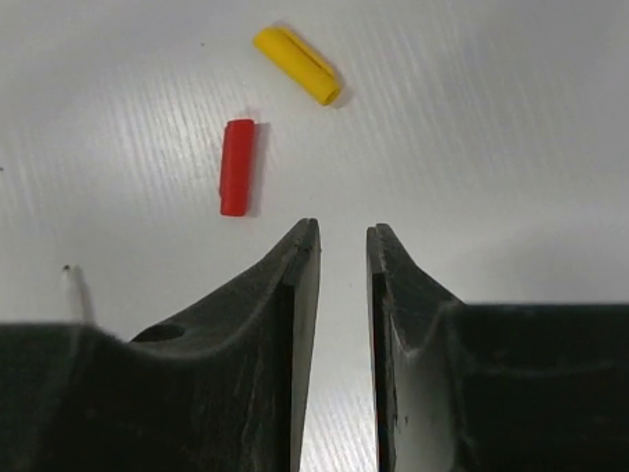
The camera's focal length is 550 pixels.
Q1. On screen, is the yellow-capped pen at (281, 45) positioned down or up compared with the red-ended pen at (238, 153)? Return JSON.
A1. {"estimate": "up"}

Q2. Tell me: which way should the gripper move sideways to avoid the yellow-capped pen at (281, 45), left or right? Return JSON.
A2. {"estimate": "right"}

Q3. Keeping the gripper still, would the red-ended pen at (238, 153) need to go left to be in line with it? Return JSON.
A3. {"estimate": false}

